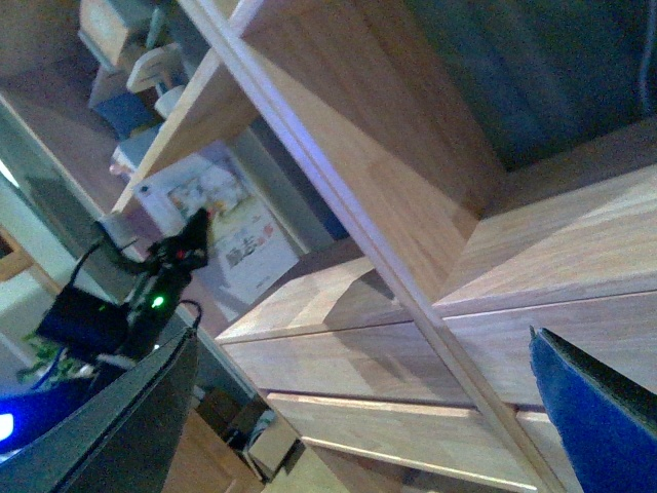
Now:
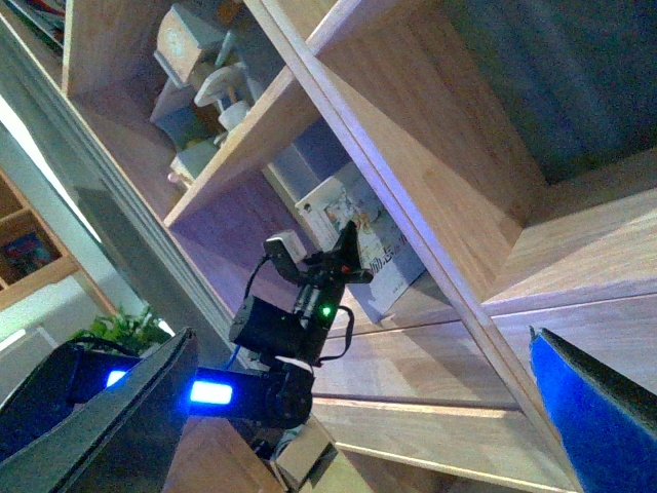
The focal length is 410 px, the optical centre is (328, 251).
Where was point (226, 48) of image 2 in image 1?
[156, 27]
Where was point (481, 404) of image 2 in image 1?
[438, 402]
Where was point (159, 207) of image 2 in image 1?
[103, 200]
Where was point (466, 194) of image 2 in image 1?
[417, 187]
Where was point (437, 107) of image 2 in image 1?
[386, 92]
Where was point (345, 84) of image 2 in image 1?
[277, 69]
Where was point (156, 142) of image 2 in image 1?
[97, 130]
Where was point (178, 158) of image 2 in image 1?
[119, 148]
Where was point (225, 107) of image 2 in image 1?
[163, 92]
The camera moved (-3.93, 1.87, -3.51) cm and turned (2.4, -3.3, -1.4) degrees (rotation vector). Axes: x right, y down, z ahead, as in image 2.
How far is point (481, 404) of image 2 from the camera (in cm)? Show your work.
Match in image 1: (438, 402)
Lens distortion: small
With the camera's turn undone = (438, 402) rotated by (-2.4, 3.3, 1.4) degrees = (462, 428)
Disparity in y = 428 - 404 = 24 px
Pixels from centre = 428 - 251 = 177 px
Depth = (focal length · move down - pixels from centre · move ahead) / disparity = (410 · 1.87 - 177 · (-3.51)) / 24 = (766.7 - (-621.27)) / 24 = 1387.97 / 24 = 57.8 cm
